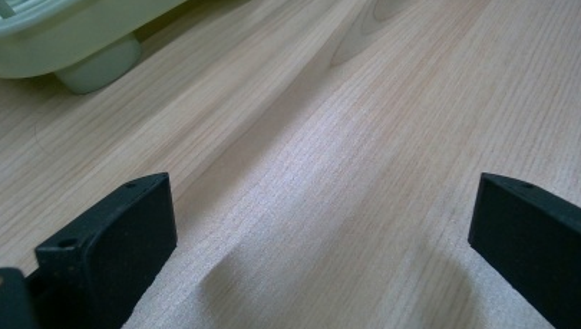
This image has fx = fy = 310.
1. Is pixel (488, 107) out past 40 cm from the camera?
No
2. Pixel (204, 154) closer than 40 cm to the lens?
Yes
3. Depth comparison between pixel (244, 148) and pixel (299, 315): which is farther?
Pixel (244, 148) is further away.
4. Camera distance of pixel (575, 165)? Measure in cm.
Estimated at 15.5 cm.
5. What's the length of the vector from pixel (218, 145) to pixel (204, 154)? Measure in cm.
Somewhere around 1.0 cm.
